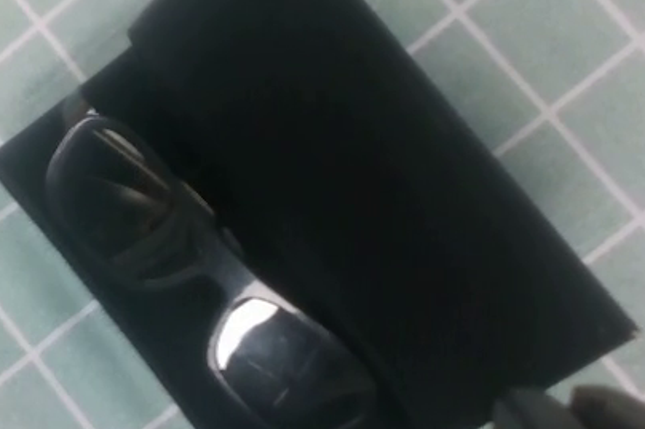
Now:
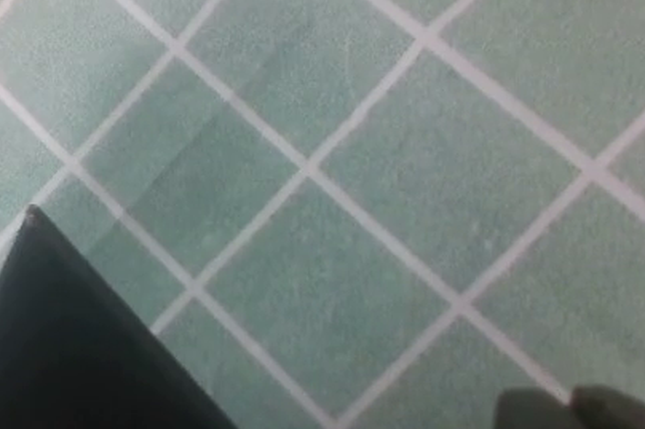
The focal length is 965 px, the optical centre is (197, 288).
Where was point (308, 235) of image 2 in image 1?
out of view
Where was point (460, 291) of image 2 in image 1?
[457, 3]
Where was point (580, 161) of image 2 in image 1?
out of view
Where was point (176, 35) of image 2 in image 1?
out of view
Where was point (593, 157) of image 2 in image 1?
out of view
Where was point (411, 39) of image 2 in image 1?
out of view
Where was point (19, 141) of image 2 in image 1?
out of view
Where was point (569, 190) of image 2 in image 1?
out of view
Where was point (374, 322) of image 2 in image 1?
[401, 17]
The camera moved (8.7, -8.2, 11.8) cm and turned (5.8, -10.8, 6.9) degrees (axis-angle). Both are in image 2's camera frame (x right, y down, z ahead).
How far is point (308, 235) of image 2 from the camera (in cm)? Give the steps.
Match in image 1: out of view, so can't triangulate
Depth ~ 22.7 cm
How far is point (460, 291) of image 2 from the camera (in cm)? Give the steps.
Match in image 1: (457, 3)
Lens distortion: small
Corrected for the turn = (457, 3) rotated by (-5.8, 10.8, -6.9) degrees = (622, 50)
Disparity in y = 50 - 291 = -241 px
Pixels from centre = 50 - 288 = -238 px
Depth = (focal length * move down - pixels from centre * move ahead) / disparity = (965 * (-8.2) - (-238) * 11.8) / (-241) = (-7913 - (-2808.4)) / (-241) = -5104.6 / (-241) = 21.2 cm
